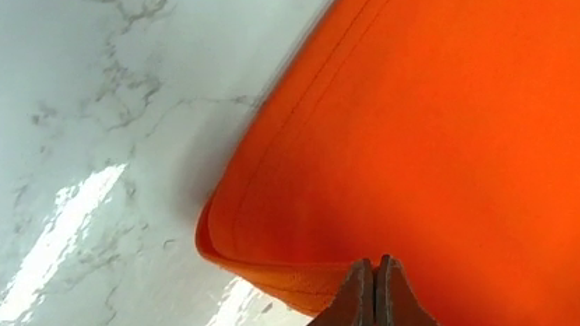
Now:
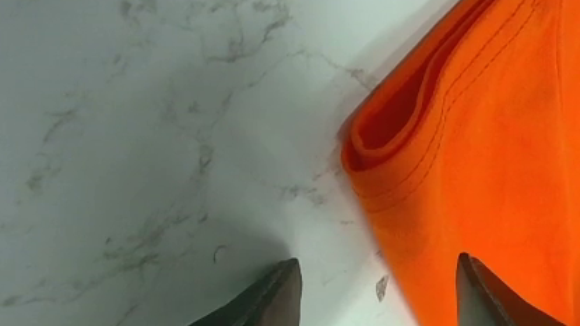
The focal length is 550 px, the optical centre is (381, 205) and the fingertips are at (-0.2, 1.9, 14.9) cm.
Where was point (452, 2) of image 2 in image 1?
[319, 15]
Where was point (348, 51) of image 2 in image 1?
[223, 87]
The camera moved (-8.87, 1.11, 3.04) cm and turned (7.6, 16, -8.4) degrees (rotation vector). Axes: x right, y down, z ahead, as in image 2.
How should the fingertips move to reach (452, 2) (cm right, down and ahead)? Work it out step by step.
In image 1: (319, 15)
Lens distortion: small
Without the rotation = (319, 15) rotated by (-7.6, -16, 8.4) degrees = (185, 66)
Shift in x = 185 - 452 = -267 px
Pixels from centre = 185 - 381 = -196 px
Depth = (focal length * move right - pixels from centre * move ahead) / shift = (550 * (-8.87) - (-196) * 3.04) / (-267) = (-4878.5 - (-595.84)) / (-267) = -4282.66 / (-267) = 16.0 cm
Right of the camera = (x - centre x) * depth / focal length = (452 - 381) * 16.0 / 550 = 2.1 cm
Down from the camera = (y - centre y) * depth / focal length = (2 - 205) * 16.0 / 550 = -5.9 cm
Offset = (right, down, depth) - fingertips = (2.1, -5.9, 16.0) - (-0.2, 1.9, 14.9) = (2.3, -7.8, 1.1) cm
Between the fingers? no
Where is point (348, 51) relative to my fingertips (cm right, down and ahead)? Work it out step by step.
In image 1: (223, 87)
Lens distortion: small
Without the rotation = (223, 87) rotated by (-7.6, -16, 8.4) degrees = (61, 116)
Shift in x = 61 - 348 = -287 px
Pixels from centre = 61 - 381 = -320 px
Depth = (focal length * move right - pixels from centre * move ahead) / shift = (550 * (-8.87) - (-320) * 3.04) / (-287) = (-4878.5 - (-972.8)) / (-287) = -3905.7 / (-287) = 13.6 cm
Right of the camera = (x - centre x) * depth / focal length = (348 - 381) * 13.6 / 550 = -0.8 cm
Down from the camera = (y - centre y) * depth / focal length = (51 - 205) * 13.6 / 550 = -3.8 cm
Offset = (right, down, depth) - fingertips = (-0.8, -3.8, 13.6) - (-0.2, 1.9, 14.9) = (-0.6, -5.7, -1.3) cm
Between the fingers? no
